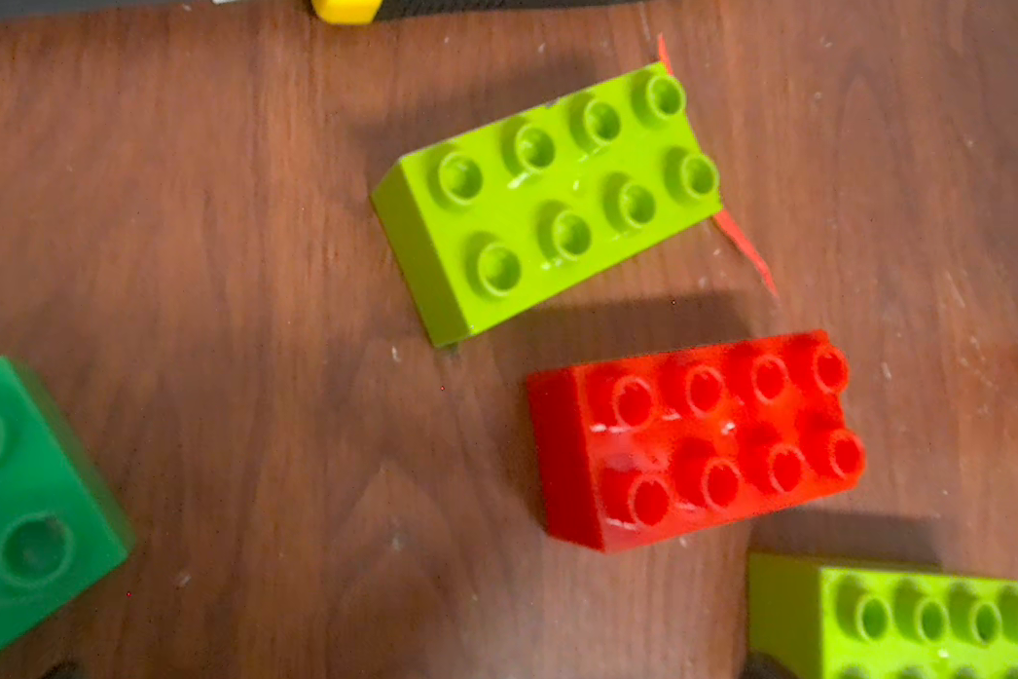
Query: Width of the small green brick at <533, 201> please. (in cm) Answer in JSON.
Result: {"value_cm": 3}
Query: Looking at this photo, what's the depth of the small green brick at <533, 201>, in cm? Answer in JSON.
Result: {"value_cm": 12}
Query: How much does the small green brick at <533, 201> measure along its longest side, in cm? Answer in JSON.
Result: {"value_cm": 6}
